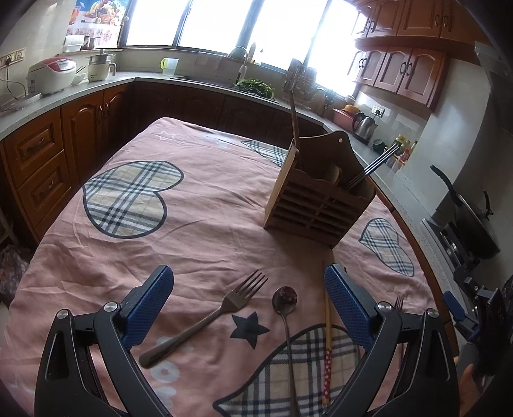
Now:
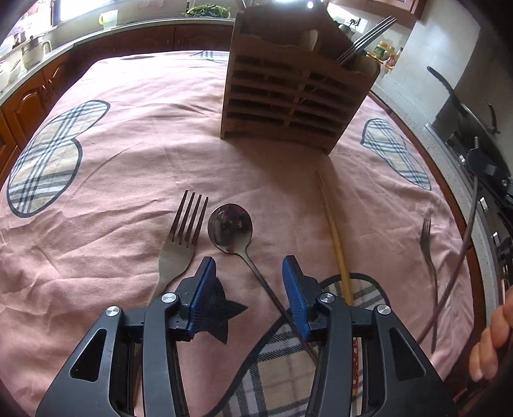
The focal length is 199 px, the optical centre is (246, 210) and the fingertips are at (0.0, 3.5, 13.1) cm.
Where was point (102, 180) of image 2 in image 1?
[184, 236]
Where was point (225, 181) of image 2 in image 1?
[265, 258]
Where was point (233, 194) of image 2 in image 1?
[269, 267]
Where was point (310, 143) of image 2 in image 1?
[321, 240]
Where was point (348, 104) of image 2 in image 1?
[350, 217]
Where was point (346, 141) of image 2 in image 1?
[347, 239]
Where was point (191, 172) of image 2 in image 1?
[245, 248]
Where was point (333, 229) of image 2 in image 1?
[326, 297]
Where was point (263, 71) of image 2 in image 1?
[300, 193]
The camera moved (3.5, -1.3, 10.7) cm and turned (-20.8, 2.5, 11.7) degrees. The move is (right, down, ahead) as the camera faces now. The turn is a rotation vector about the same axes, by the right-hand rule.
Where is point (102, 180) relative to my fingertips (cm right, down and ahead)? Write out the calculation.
Same point in image 1: (184, 236)
Lens distortion: too large to triangulate
Estimated depth: about 14.1 cm
Right of the camera: about -12.9 cm
Down from the camera: about -2.7 cm
From the fingertips = (right, down, depth) - fingertips = (-12.9, -2.7, 14.1) - (0.0, 3.5, 13.1) = (-12.9, -6.2, 1.0) cm
If I closed now, would that point be between the fingertips? no
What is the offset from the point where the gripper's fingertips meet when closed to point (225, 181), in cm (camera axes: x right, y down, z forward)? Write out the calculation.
Same point in image 1: (265, 258)
Lens distortion: small
With the camera's turn undone = (265, 258) rotated by (20.8, -2.5, -11.7) degrees = (258, 181)
Disparity in x = 258 - 225 = 33 px
Pixels from centre = 258 - 246 = 12 px
Depth = (focal length * move right - pixels from centre * move ahead) / disparity = (199 * 3.5 - 12 * 10.7) / 33 = (696.5 - 128.4) / 33 = 568.1 / 33 = 17.2 cm
Right of the camera = (x - centre x) * depth / focal length = (225 - 246) * 17.2 / 199 = -1.8 cm
Down from the camera = (y - centre y) * depth / focal length = (181 - 210) * 17.2 / 199 = -2.5 cm
From the fingertips = (right, down, depth) - fingertips = (-1.8, -2.5, 17.2) - (0.0, 3.5, 13.1) = (-1.8, -6.0, 4.1) cm
If I closed now, would that point be between the fingertips? no
